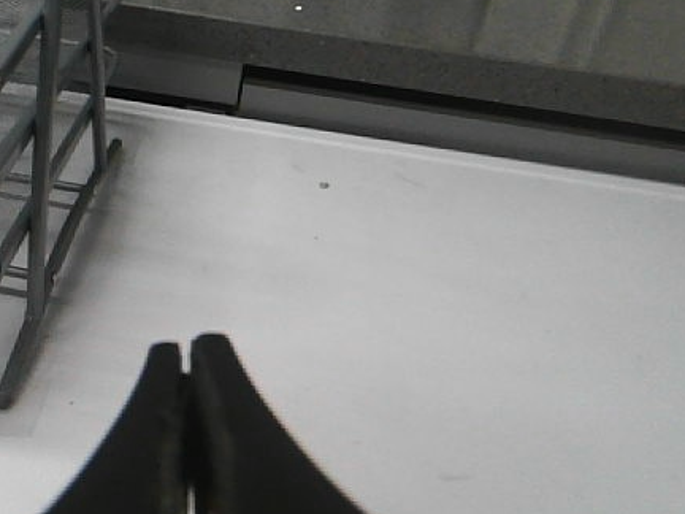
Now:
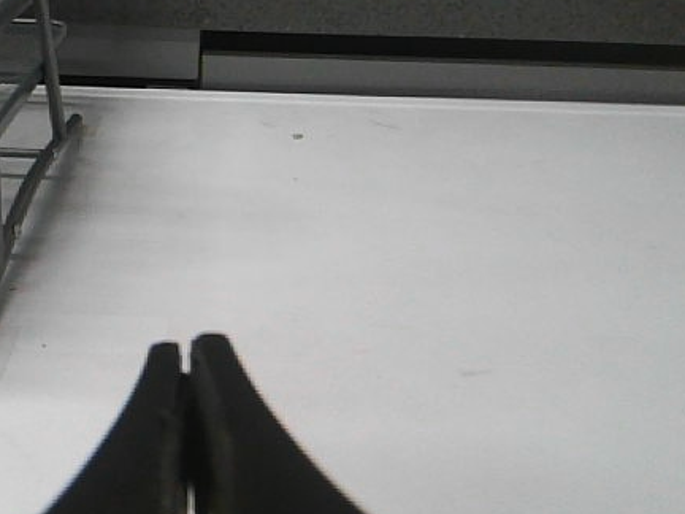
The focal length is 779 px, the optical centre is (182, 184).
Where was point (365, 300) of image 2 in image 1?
[365, 385]
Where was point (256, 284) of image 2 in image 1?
[267, 356]
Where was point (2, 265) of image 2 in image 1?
[40, 314]
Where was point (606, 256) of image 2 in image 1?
[596, 360]
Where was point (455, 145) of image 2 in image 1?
[474, 212]
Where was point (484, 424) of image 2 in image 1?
out of view
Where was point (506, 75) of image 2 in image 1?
[535, 139]
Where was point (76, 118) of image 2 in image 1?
[117, 143]
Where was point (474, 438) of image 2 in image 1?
out of view
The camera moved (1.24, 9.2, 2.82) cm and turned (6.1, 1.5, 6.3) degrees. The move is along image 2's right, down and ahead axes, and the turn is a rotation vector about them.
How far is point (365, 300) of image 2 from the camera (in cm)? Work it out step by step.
In image 1: (365, 385)
Lens distortion: small
With the camera's turn undone = (365, 385) rotated by (-6.1, -1.5, -6.3) degrees = (375, 453)
Disparity in y = 453 - 300 = 153 px
Pixels from centre = 453 - 184 = 269 px
Depth = (focal length * move down - pixels from centre * move ahead) / disparity = (779 * 9.2 - 269 * 2.82) / 153 = (7166.8 - 758.58) / 153 = 6408.22 / 153 = 41.9 cm
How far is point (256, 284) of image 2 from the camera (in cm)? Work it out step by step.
In image 1: (267, 356)
Lens distortion: small
With the camera's turn undone = (267, 356) rotated by (-6.1, -1.5, -6.3) degrees = (272, 435)
Disparity in y = 435 - 284 = 151 px
Pixels from centre = 435 - 184 = 251 px
Depth = (focal length * move down - pixels from centre * move ahead) / disparity = (779 * 9.2 - 251 * 2.82) / 151 = (7166.8 - 707.82) / 151 = 6458.98 / 151 = 42.8 cm
